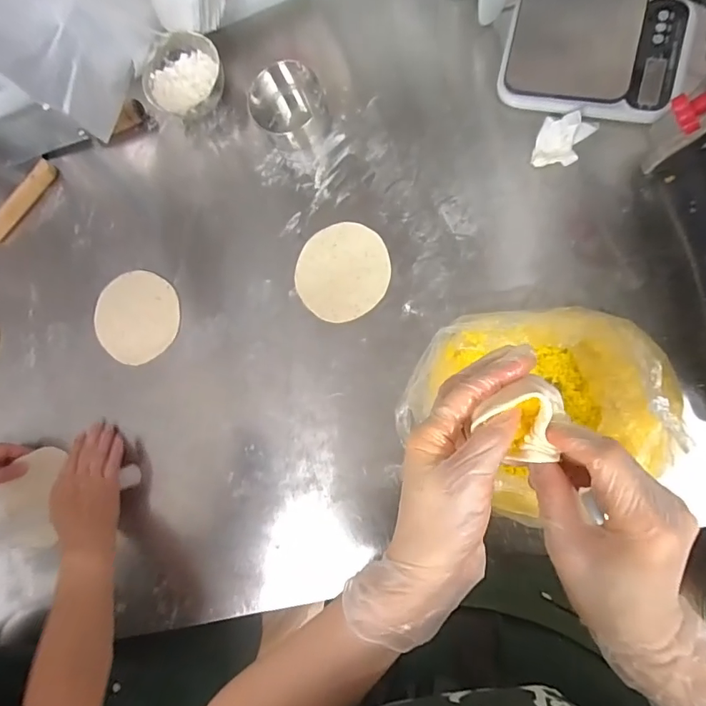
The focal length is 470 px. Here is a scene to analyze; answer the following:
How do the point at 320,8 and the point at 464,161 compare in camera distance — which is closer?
the point at 464,161

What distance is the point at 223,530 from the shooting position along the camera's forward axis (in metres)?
0.623

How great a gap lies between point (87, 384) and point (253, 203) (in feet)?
1.166

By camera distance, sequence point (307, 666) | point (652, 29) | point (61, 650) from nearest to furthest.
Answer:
point (307, 666) < point (61, 650) < point (652, 29)

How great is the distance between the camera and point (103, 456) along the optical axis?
2.042 feet

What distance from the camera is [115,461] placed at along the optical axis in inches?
24.43

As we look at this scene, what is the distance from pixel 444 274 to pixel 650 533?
1.308 feet

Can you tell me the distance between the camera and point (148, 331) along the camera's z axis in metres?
0.646

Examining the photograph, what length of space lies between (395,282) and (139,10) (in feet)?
1.540

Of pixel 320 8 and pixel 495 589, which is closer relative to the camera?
pixel 495 589

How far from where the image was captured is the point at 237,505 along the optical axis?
62.1cm

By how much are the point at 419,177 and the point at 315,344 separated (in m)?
0.252

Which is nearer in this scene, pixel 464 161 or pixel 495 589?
pixel 495 589

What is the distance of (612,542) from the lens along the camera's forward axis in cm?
24.5

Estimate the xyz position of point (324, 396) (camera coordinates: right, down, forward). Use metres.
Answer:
(-0.036, 0.056, 0.601)

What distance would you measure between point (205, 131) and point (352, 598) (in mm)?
672

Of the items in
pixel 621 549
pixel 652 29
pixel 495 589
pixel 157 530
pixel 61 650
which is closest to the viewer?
pixel 621 549

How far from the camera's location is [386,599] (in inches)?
10.43

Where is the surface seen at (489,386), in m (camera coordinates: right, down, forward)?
(0.085, 0.021, 0.293)

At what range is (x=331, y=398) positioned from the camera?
1.967 ft

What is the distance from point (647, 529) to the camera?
233 mm

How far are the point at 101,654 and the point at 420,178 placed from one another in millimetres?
651

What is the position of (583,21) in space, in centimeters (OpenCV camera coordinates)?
(27.6, -39.7, 56.0)
